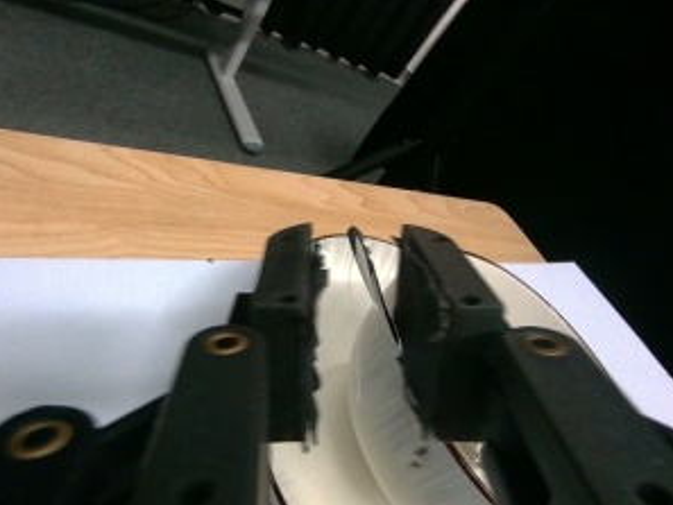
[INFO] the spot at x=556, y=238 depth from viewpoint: 1119 mm.
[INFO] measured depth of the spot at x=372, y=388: 155 mm.
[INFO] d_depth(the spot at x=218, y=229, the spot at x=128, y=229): 37 mm.
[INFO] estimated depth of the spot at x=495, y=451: 76 mm.
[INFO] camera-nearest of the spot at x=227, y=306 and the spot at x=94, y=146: The spot at x=227, y=306.
